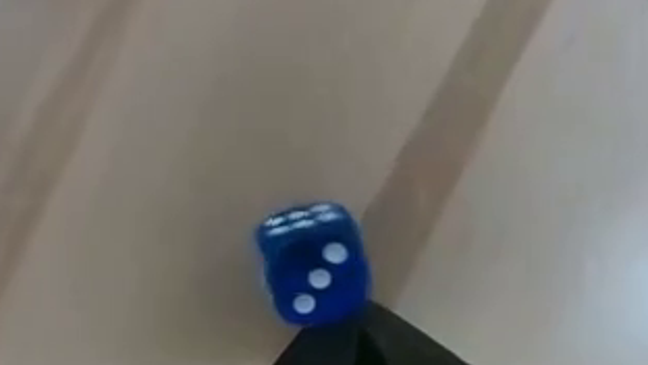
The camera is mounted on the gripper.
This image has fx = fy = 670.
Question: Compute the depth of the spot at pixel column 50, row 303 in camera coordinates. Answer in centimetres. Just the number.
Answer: 9.7

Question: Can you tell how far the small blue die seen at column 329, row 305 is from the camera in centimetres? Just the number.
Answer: 9.5

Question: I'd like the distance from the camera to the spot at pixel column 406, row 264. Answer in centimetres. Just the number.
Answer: 10.6

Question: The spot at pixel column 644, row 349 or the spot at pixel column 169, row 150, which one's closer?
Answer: spot at pixel column 169, row 150

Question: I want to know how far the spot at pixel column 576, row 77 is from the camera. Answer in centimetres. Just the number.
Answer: 10.4

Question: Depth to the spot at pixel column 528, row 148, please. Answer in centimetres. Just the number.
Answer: 10.5

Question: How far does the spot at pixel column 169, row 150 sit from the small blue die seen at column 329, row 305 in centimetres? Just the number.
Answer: 3.2

